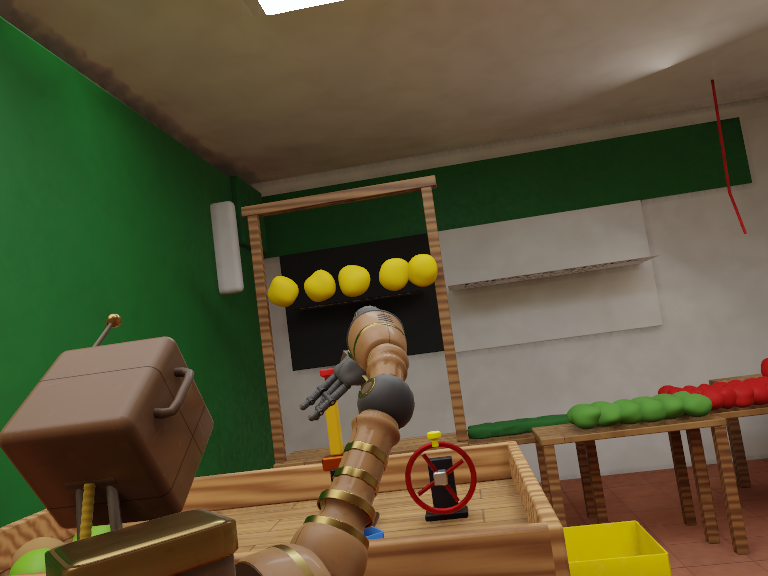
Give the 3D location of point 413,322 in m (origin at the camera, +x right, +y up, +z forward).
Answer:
(0.271, -0.317, 5.529)

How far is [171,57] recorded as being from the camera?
335.9 cm

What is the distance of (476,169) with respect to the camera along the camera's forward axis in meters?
5.59

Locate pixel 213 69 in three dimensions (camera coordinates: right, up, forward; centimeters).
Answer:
(-100.7, 129.0, 355.4)

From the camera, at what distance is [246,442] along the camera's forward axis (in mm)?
4566

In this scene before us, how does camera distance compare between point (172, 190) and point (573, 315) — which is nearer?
point (172, 190)

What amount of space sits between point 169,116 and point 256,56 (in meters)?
0.98

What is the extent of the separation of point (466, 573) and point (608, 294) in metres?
4.61

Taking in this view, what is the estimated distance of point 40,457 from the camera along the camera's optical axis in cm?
64.2

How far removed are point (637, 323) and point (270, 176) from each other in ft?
11.82

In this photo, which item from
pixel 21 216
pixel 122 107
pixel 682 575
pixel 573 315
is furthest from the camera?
pixel 573 315

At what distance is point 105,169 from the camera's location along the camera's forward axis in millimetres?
3167

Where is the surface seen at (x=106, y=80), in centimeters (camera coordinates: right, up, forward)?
(-162.1, 121.2, 351.5)

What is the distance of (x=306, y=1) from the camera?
2783mm

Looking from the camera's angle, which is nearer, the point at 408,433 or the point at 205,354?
the point at 205,354

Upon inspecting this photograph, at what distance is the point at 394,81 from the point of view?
13.252 feet

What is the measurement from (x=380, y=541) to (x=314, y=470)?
974 mm

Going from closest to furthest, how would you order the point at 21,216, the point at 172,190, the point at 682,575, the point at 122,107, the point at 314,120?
the point at 21,216
the point at 682,575
the point at 122,107
the point at 172,190
the point at 314,120

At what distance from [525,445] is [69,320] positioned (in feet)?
12.99

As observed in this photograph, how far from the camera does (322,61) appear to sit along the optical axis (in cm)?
363.4

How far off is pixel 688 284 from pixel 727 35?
211.7 centimetres

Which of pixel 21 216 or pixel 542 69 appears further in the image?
pixel 542 69

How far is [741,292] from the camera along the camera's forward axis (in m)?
5.22
